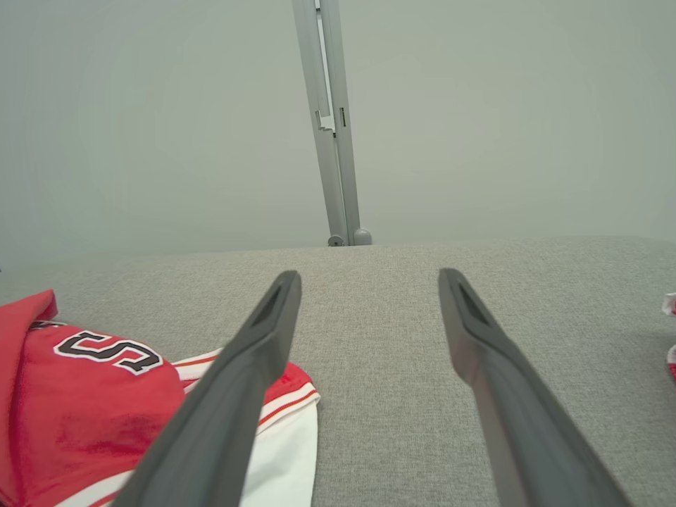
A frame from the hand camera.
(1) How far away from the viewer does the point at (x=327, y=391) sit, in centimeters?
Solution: I'd say 25.8 centimetres.
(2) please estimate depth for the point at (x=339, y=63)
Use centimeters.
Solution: Roughly 61.8 centimetres.
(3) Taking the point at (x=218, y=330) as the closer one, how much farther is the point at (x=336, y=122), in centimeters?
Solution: Looks like 33.5 centimetres.
